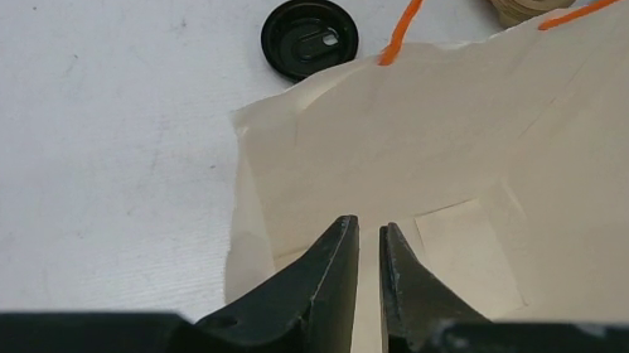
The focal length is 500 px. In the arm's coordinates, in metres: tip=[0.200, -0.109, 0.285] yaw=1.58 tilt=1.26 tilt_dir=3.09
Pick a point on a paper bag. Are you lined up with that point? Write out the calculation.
Paper bag: at (519, 174)
Going straight down, the gripper lands at: (313, 312)
Gap right in the image: about 0.151 m
Gap up in the image: about 0.105 m
Image right, in the arm's axes = (cos(yaw), sin(yaw)) = (cos(1.58), sin(1.58)) = (-0.009, 1.000)
Image up, in the arm's axes = (-sin(yaw), cos(yaw)) = (-1.000, -0.009)
Move = gap right * image right + gap up * image up = 0.151 * (-0.009, 1.000) + 0.105 * (-1.000, -0.009) = (-0.106, 0.150) m
Target = tip + move = (0.200, -0.109) + (-0.106, 0.150) = (0.094, 0.041) m
Distance to move = sqrt((-0.106)^2 + 0.150^2) = 0.184 m
Lined up (within 0.02 m)? 0.184 >= 0.02, so no
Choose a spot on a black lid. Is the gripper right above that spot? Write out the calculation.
Black lid: at (309, 35)
Going straight down, the gripper lands at: (313, 312)
Gap right in the image: about -0.022 m
Gap up in the image: about 0.257 m
Image right, in the arm's axes = (cos(yaw), sin(yaw)) = (cos(1.58), sin(1.58)) = (-0.009, 1.000)
Image up, in the arm's axes = (-sin(yaw), cos(yaw)) = (-1.000, -0.009)
Move = gap right * image right + gap up * image up = -0.022 * (-0.009, 1.000) + 0.257 * (-1.000, -0.009) = (-0.257, -0.024) m
Target = tip + move = (0.200, -0.109) + (-0.257, -0.024) = (-0.057, -0.133) m
Distance to move = sqrt((-0.257)^2 + (-0.024)^2) = 0.258 m
Lined up (within 0.02 m)? 0.258 >= 0.02, so no
